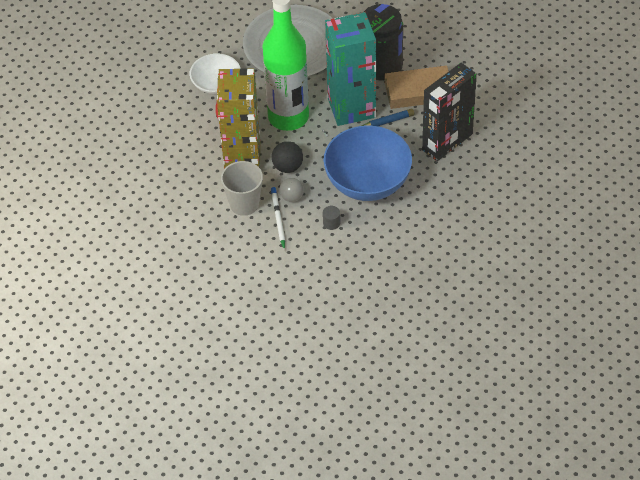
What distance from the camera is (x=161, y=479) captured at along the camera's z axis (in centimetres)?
278.7

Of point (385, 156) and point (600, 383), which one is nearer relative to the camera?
point (600, 383)

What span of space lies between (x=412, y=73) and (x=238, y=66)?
1.063ft

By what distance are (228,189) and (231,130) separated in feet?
0.350

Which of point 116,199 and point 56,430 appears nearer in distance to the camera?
point 56,430

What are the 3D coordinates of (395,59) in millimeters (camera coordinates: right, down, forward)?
(139, -333, 3242)

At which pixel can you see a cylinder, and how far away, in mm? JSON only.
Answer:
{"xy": [331, 217], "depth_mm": 3054}

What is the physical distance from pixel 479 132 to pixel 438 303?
38.8 cm

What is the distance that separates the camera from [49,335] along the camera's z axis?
2.957 metres

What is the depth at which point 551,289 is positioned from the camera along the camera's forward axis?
298.7 cm

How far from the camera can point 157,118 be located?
324.1 cm

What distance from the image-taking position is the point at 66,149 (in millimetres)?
3201

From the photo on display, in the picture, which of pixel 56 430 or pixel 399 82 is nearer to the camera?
pixel 56 430

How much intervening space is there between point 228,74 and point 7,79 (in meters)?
0.510

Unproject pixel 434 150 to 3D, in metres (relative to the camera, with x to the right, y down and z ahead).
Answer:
(0.205, -0.160, 3.143)

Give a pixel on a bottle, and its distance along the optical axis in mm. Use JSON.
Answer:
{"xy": [285, 71], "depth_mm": 3087}

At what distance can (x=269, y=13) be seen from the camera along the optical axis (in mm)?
3374

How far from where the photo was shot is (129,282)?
3.019 m

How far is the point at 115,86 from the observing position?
10.797ft
